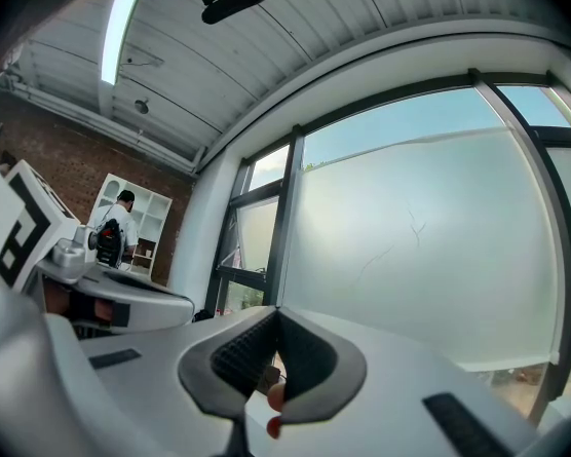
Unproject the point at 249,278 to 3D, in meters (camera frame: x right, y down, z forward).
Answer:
(-0.289, 0.399, 1.174)

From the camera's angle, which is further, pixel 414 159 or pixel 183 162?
pixel 183 162

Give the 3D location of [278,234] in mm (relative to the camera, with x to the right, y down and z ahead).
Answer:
(-46, 43, 1071)

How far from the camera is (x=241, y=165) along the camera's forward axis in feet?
6.436

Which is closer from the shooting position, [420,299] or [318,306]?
[420,299]

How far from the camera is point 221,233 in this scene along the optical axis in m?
1.683

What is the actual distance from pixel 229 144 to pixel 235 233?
1.168 m

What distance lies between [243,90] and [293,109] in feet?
2.098

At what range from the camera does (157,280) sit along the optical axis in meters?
1.851

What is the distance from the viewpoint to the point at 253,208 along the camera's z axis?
1.667m

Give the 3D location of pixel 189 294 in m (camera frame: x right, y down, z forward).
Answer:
(-0.965, 0.659, 1.334)

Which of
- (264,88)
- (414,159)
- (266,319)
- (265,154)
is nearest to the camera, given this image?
(266,319)

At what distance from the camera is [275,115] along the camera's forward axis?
1318mm

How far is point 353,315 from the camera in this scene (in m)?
0.690

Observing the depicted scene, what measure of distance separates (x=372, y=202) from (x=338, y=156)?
489mm

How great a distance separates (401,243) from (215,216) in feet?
5.546

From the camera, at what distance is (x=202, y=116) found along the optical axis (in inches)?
63.20

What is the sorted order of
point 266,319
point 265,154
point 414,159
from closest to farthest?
1. point 266,319
2. point 414,159
3. point 265,154

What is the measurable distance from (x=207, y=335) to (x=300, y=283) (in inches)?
37.96

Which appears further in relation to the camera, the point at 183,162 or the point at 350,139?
the point at 183,162

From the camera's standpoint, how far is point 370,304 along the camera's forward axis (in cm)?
66.1

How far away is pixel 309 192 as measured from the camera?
1.156 metres

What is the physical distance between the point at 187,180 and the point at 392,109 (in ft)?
9.586
